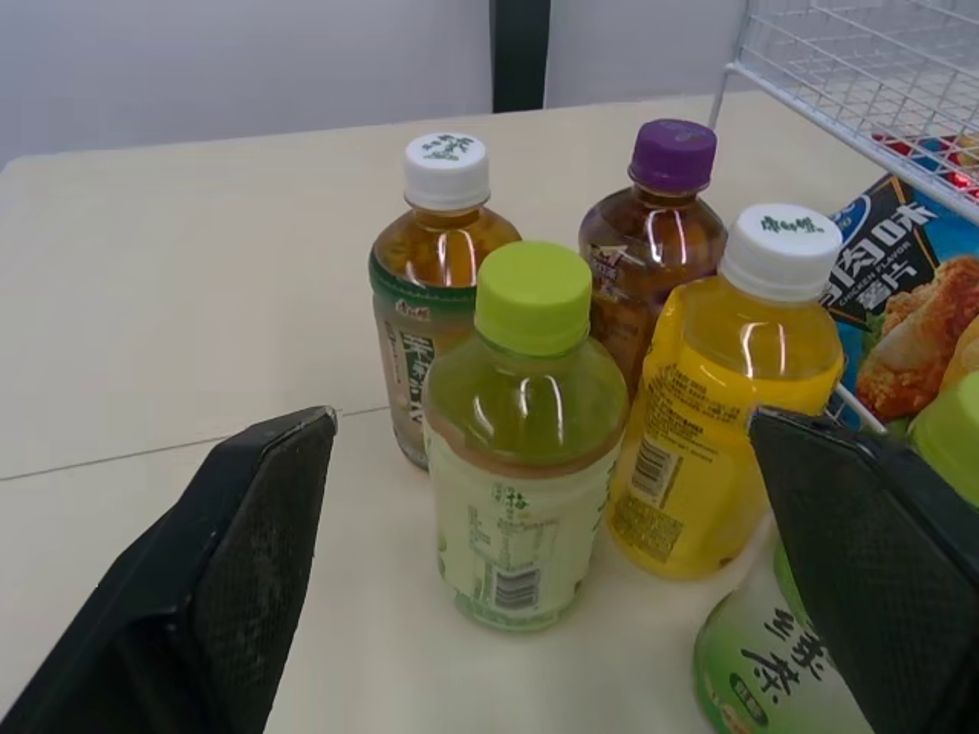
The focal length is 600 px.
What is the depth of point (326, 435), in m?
0.096
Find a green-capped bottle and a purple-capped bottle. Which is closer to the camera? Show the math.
Green-capped bottle: at (525, 401), depth: about 16.9 cm
Purple-capped bottle: at (650, 237), depth: about 23.1 cm
Compare the depths: 16.9 < 23.1
Closer: green-capped bottle
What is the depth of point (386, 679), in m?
0.227
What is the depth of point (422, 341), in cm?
23.7
